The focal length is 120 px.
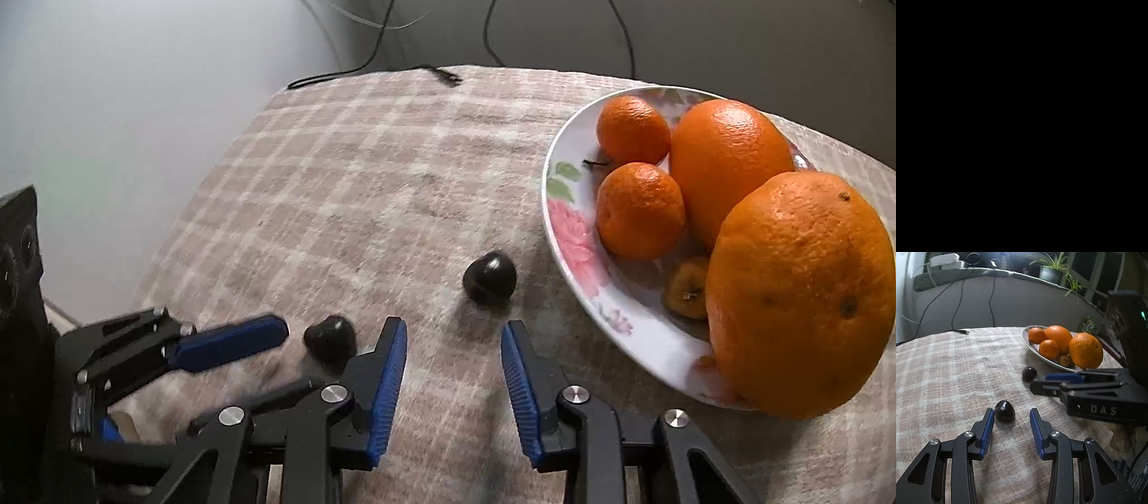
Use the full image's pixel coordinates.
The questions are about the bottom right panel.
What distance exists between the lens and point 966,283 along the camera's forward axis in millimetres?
334

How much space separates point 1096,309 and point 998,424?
3.977 feet

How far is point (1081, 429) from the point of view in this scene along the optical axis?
0.495 ft

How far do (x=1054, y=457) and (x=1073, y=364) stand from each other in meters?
0.207

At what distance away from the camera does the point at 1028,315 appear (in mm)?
615

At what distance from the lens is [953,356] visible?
0.191 m

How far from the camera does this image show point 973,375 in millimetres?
173

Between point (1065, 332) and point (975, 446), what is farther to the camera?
point (1065, 332)

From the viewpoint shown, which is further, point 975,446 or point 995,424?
point 995,424

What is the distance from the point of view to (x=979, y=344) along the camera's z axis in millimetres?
235

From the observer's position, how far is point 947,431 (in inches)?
4.13

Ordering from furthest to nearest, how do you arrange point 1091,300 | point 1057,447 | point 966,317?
point 1091,300
point 966,317
point 1057,447

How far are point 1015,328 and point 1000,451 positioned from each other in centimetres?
32.5

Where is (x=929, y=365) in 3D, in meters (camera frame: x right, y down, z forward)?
(-0.160, -0.023, 0.162)

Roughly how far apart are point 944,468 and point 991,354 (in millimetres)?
200

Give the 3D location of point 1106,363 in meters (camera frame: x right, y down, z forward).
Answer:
(0.309, -0.054, 0.357)

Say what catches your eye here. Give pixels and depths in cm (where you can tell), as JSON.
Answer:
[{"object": "checked cloth", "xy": [946, 378], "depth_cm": 15.6}, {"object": "potted plant", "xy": [1051, 271]}, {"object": "flowered plate", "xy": [1033, 348]}]

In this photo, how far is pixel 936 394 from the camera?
0.132 meters
